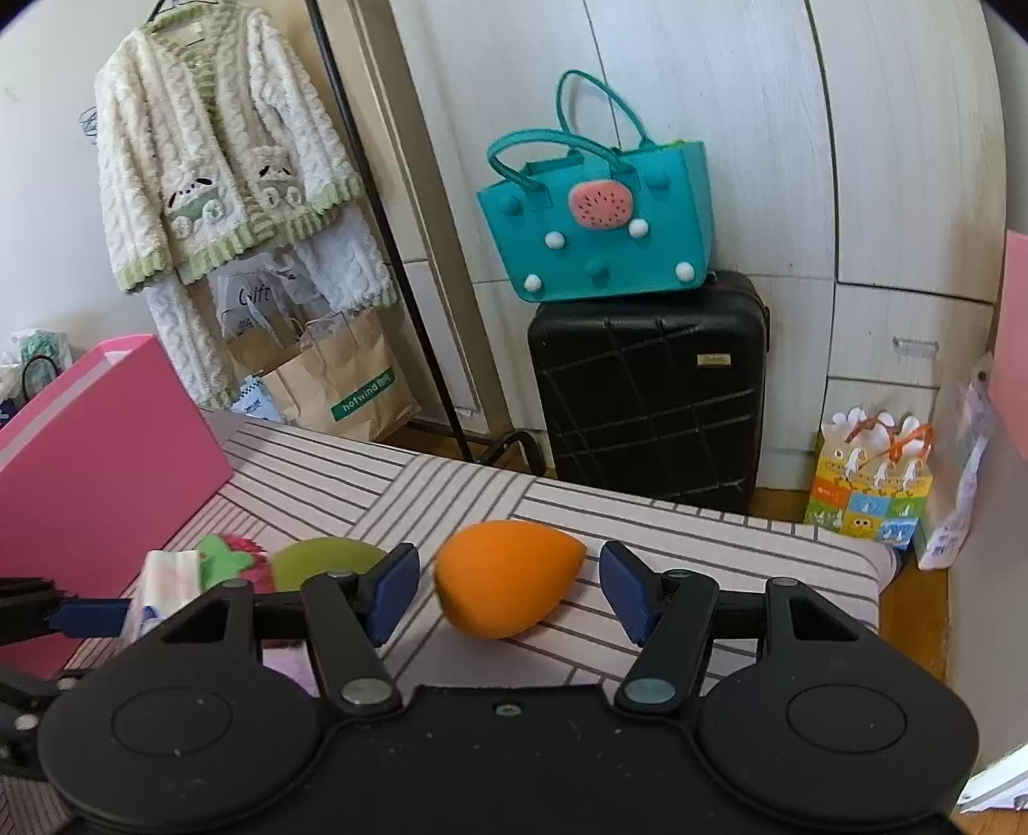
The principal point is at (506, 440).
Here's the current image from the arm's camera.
Q1. With the camera at the origin and axes x right, y down, z forward, what are the coordinates of the orange egg-shaped sponge in m?
A1. 0.000, 0.038, 0.140

Q2. Estimate where the green round plush is relative to the camera in 3D, returning x, y, z in m with axes x right, y down, z forward.
A2. -0.072, 0.040, 0.161

